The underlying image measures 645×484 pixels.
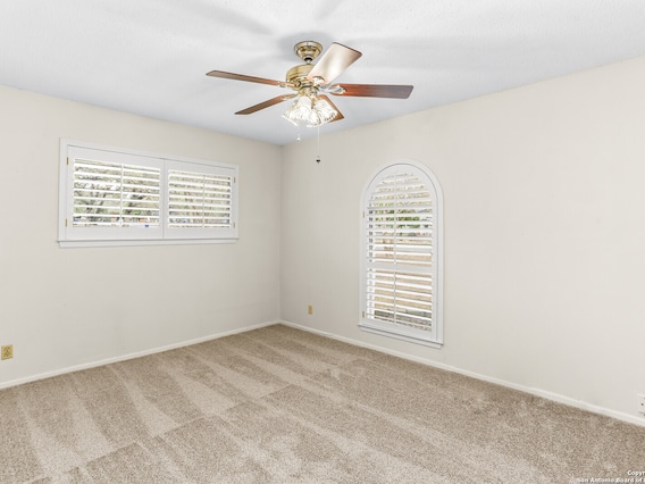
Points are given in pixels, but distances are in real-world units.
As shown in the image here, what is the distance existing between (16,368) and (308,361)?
2.36 meters

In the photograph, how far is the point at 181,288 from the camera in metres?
4.07

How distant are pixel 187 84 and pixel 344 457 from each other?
108 inches

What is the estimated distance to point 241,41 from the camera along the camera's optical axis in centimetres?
233

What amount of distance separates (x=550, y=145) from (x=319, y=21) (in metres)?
1.91

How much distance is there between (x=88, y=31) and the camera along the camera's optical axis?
220 cm

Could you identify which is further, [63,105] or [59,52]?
[63,105]

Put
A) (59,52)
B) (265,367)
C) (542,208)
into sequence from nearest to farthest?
(59,52), (542,208), (265,367)

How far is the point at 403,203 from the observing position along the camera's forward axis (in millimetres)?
3731

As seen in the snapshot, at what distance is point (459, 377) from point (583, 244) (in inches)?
55.0

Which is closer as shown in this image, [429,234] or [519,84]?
[519,84]

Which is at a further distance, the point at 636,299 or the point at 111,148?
the point at 111,148

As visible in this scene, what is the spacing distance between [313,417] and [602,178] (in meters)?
2.50

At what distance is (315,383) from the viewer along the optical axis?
3169 millimetres

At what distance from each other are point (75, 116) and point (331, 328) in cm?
322

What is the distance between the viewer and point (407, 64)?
264 centimetres

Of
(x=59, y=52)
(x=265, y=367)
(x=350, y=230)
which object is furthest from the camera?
(x=350, y=230)

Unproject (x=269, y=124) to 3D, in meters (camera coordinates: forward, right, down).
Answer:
(4.02, -0.54, -1.20)

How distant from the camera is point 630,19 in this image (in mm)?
2136

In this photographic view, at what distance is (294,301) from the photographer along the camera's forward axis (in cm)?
486

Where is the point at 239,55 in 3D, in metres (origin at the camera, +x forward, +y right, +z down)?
(2.50, -0.53, -1.19)

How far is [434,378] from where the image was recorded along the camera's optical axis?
3276 mm

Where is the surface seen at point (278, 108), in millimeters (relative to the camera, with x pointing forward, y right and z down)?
(3532, -395, -1197)
